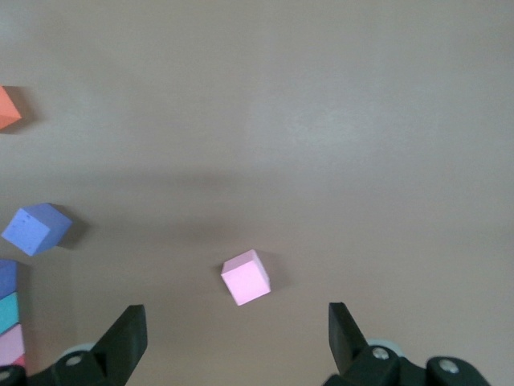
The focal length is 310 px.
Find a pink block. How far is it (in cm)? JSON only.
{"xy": [243, 273], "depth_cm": 51.2}
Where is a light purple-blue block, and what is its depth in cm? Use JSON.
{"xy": [38, 227], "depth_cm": 50.4}
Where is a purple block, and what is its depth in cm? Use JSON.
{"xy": [8, 265], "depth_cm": 57.1}
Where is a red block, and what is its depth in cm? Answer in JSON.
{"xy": [10, 114], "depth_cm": 52.2}
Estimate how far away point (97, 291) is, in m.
0.585
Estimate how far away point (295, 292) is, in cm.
57.7
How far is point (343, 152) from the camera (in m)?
0.542
